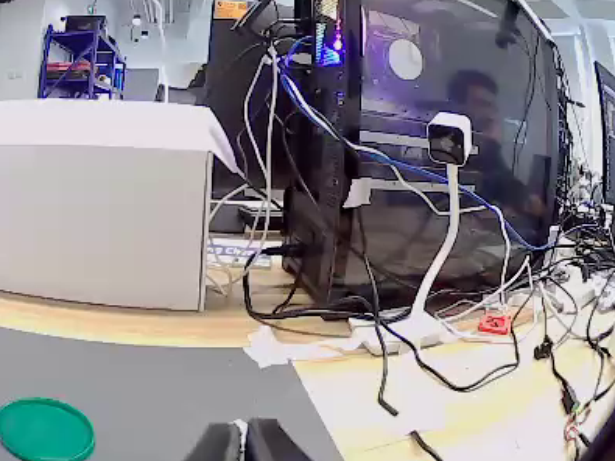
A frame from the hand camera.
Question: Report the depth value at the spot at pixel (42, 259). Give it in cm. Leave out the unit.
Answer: 44.6

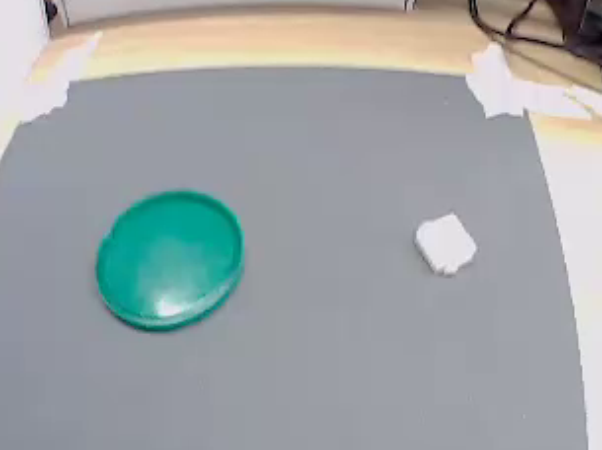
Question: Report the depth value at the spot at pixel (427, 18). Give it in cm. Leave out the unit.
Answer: 43.8

